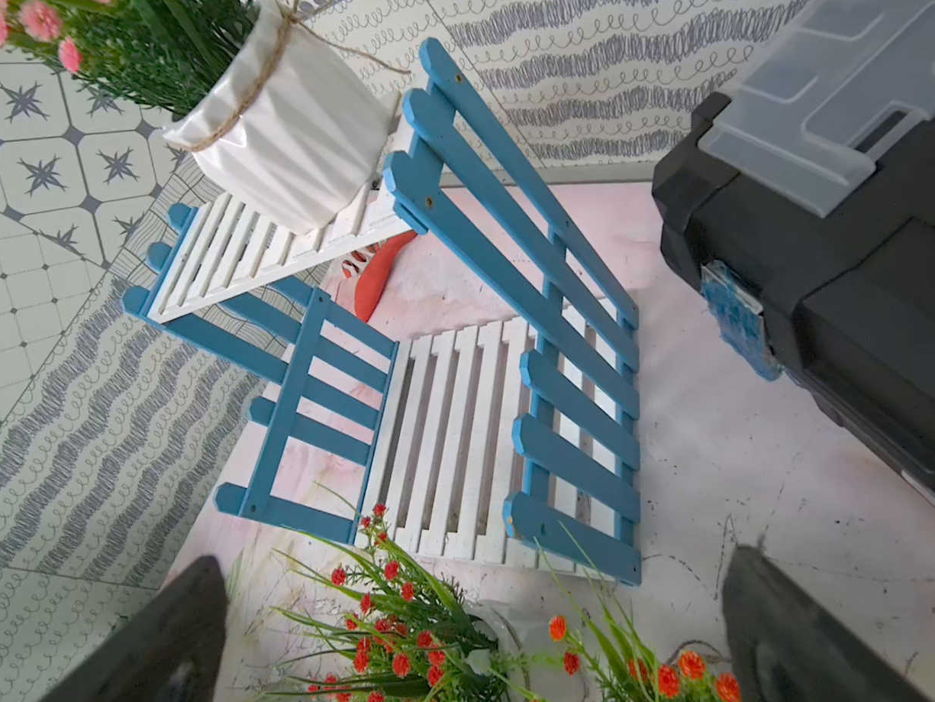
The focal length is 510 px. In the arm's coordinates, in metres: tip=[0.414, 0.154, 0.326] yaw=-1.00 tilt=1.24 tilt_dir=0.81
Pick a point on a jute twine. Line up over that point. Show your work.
Jute twine: at (293, 17)
Where the gripper would land: (698, 670)
Error right in the image ≈ -0.076 m
Error up in the image ≈ 0.232 m
Image right, in the arm's axes = (cos(yaw), sin(yaw)) = (cos(-1.00), sin(-1.00)) = (0.540, -0.841)
Image up, in the arm's axes = (-sin(yaw), cos(yaw)) = (0.841, 0.540)
Move = error right × image right + error up × image up = -0.076 × (0.540, -0.841) + 0.232 × (0.841, 0.540) = (0.154, 0.189) m
Target = tip + move = (0.414, 0.154) + (0.154, 0.189) = (0.568, 0.343) m
Length of the move = √(0.154² + 0.189²) = 0.244 m
Lined up before moving (within 0.02 m)? 0.244 ≥ 0.02, so no
